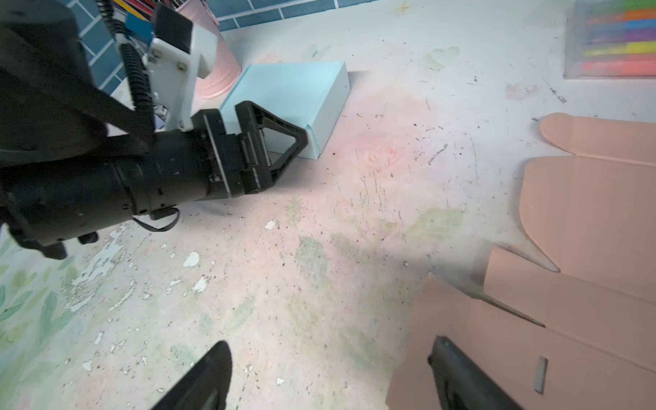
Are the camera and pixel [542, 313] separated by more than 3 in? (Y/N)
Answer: Y
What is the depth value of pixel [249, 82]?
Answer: 13.3 in
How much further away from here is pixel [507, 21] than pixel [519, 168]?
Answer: 3.6 in
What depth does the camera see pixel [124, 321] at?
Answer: 10.6 in
